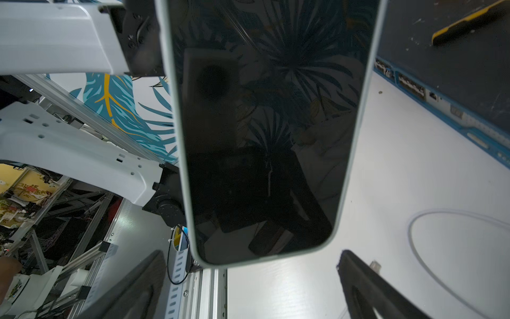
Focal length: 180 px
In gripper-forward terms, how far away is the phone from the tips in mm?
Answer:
around 6 mm
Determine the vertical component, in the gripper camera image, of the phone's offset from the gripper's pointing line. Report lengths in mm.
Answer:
up 87 mm
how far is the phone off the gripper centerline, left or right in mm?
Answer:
right 5 mm
